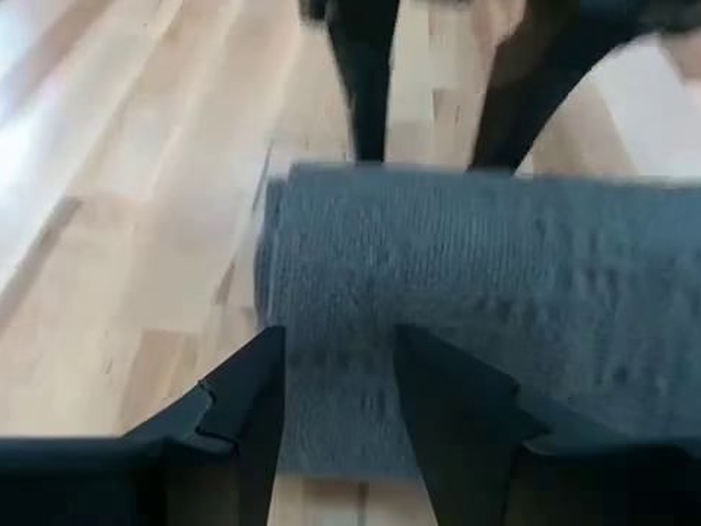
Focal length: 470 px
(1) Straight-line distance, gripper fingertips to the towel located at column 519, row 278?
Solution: 0.040 m
